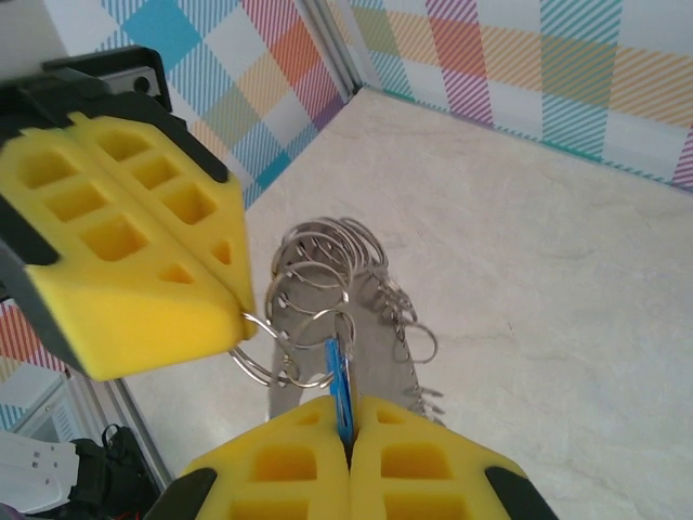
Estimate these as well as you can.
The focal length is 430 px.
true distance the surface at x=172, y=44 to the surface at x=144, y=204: 67.9 cm
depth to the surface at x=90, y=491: 50.4 cm
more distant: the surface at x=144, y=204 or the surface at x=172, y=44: the surface at x=172, y=44
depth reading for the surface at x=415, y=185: 68.0 cm
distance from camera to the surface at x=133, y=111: 11.4 cm
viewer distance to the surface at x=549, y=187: 58.5 cm
